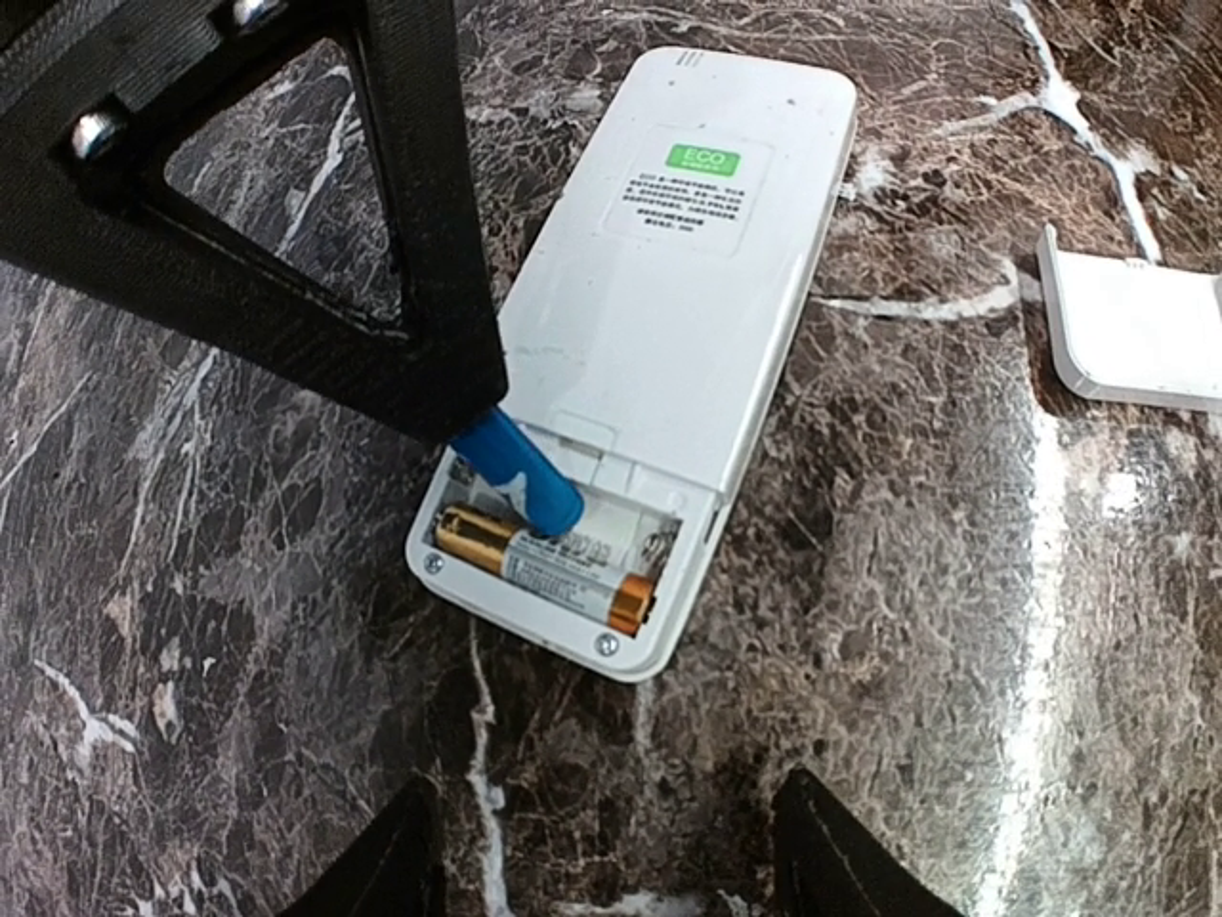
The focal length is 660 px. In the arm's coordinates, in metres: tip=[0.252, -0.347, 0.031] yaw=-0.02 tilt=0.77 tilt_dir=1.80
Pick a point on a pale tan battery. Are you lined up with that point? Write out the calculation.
Pale tan battery: at (613, 597)
Going straight down, the gripper lands at: (636, 787)
Offset right in the picture ≈ 0.000 m
Offset up in the picture ≈ 0.034 m
Picture right, in the arm's axes = (cos(yaw), sin(yaw)) = (cos(-0.02), sin(-0.02)) = (1.000, -0.020)
Picture up, in the arm's axes = (-sin(yaw), cos(yaw)) = (0.020, 1.000)
Move = offset right × picture right + offset up × picture up = 0.000 × (1.000, -0.020) + 0.034 × (0.020, 1.000) = (0.001, 0.034) m
Target = tip + move = (0.252, -0.347) + (0.001, 0.034) = (0.253, -0.313) m
Length of the move = √(0.001² + 0.034²) = 0.034 m
Lined up (within 0.02 m)? 0.034 ≥ 0.02, so no
